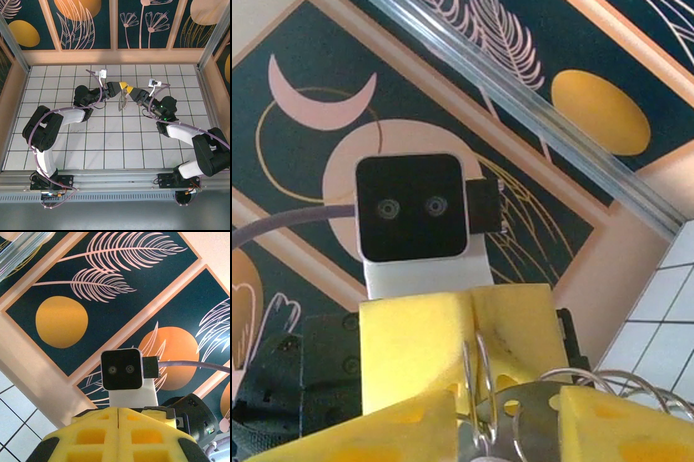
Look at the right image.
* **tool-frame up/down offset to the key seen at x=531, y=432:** down by 2 centimeters
